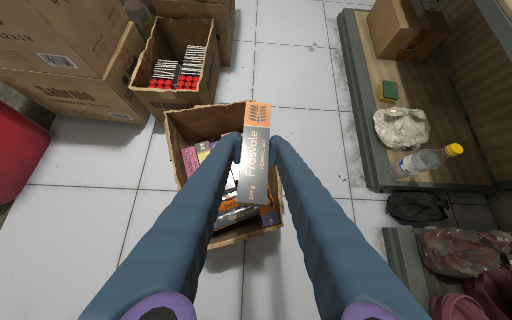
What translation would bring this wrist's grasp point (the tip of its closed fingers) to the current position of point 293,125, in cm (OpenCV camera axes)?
(16.6, -13.2, 49.4)

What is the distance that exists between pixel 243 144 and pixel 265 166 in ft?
0.162

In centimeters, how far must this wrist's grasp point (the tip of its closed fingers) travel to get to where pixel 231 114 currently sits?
38.6

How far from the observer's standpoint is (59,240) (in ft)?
1.945

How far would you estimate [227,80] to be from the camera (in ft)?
2.821

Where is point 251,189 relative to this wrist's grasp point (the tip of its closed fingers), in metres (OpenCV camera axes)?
(-0.005, 0.062, -0.040)

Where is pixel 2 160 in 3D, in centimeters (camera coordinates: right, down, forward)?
(-79.1, 0.2, 56.8)

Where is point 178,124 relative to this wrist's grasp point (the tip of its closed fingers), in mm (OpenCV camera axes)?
(-269, -105, 332)

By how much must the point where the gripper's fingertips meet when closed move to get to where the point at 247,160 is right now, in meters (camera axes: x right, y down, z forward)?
(-0.011, 0.020, -0.025)

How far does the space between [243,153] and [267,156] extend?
0.037m

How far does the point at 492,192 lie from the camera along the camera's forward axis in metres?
0.708

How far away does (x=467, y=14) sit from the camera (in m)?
0.818

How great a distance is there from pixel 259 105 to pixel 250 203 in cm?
16.6

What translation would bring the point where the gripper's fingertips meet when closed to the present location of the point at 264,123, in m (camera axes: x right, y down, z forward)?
(0.016, -0.042, -0.001)

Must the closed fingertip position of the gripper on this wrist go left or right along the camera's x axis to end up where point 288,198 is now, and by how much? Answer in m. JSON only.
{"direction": "right", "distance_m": 0.030}

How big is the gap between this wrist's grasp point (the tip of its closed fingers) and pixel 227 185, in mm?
302

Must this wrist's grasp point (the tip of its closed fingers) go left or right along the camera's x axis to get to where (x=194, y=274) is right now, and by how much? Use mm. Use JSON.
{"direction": "left", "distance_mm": 23}

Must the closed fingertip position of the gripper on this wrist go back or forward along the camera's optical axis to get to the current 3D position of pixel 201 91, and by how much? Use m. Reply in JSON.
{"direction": "forward", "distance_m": 0.310}

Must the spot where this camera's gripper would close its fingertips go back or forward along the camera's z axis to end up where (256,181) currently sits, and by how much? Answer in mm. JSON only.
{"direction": "back", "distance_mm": 35}

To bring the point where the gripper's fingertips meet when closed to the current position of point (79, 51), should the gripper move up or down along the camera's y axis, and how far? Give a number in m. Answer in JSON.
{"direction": "up", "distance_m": 0.248}
